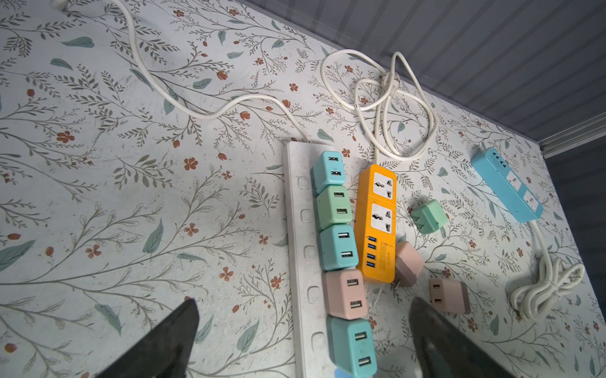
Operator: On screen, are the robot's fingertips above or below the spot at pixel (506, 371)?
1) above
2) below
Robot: 1
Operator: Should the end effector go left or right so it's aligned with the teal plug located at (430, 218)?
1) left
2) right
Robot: 2
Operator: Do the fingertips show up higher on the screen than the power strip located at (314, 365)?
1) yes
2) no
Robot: 1
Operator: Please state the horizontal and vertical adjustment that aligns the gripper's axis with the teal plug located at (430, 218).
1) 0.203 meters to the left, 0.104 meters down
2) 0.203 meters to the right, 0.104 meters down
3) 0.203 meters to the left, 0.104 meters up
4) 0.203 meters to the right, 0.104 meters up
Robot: 2
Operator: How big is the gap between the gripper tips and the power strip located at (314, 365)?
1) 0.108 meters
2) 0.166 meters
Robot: 2
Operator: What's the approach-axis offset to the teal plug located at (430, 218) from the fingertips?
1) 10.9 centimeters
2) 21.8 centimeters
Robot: 2
